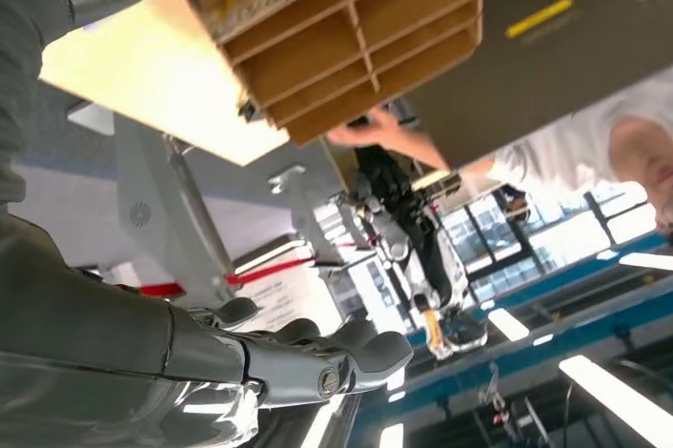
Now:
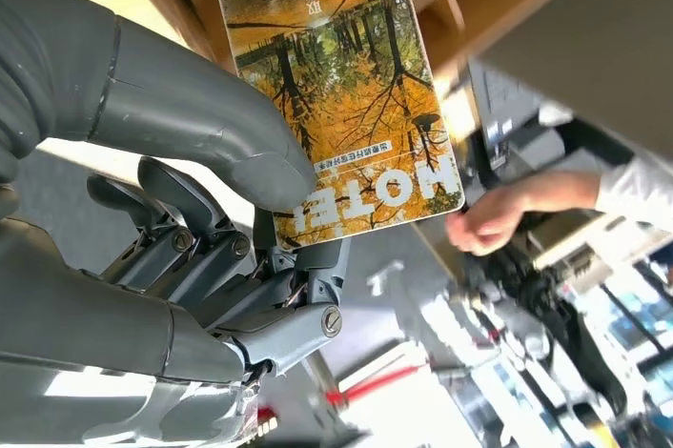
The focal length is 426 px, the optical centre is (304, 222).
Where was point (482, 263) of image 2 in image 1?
[371, 179]
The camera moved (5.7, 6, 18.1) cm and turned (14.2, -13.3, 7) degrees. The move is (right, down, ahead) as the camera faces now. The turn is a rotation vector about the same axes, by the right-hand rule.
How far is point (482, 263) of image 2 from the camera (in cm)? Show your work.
Match in image 1: (371, 179)
Lens distortion: small
Corrected for the turn = (371, 179) rotated by (-14.2, 13.3, -7) degrees = (479, 271)
Parallax in y = 271 - 263 = 8 px, too small to triangulate
Depth ≈ 194.8 cm
